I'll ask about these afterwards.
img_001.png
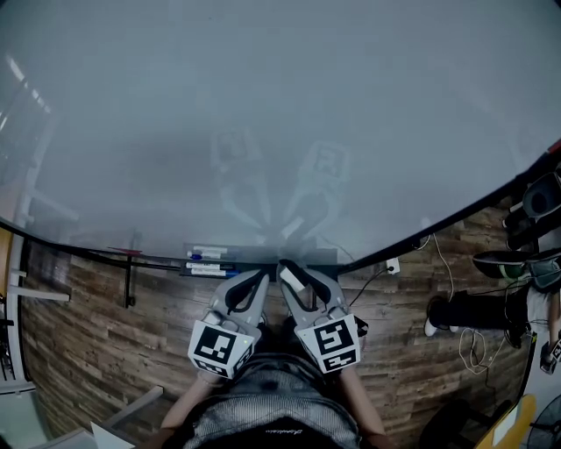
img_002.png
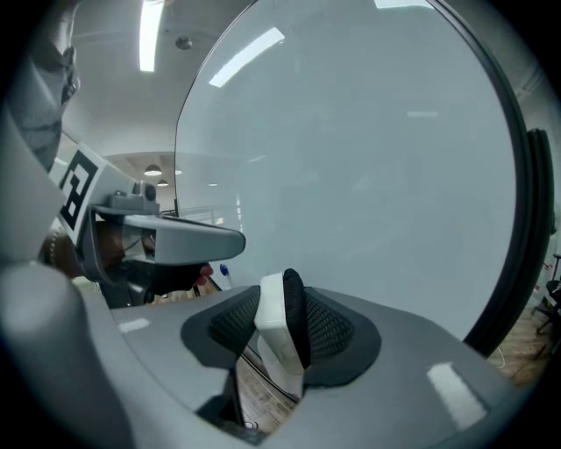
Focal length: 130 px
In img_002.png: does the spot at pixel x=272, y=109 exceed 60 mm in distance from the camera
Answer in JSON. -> {"answer": true}
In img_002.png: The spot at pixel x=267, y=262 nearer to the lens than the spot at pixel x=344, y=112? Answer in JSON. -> {"answer": false}
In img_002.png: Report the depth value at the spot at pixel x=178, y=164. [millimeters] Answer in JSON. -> {"answer_mm": 581}
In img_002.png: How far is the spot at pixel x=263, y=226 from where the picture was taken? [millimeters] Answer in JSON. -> {"answer_mm": 173}
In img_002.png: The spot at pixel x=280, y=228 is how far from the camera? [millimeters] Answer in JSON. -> {"answer_mm": 153}
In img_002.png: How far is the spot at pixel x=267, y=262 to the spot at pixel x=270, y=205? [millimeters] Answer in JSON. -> {"answer_mm": 80}
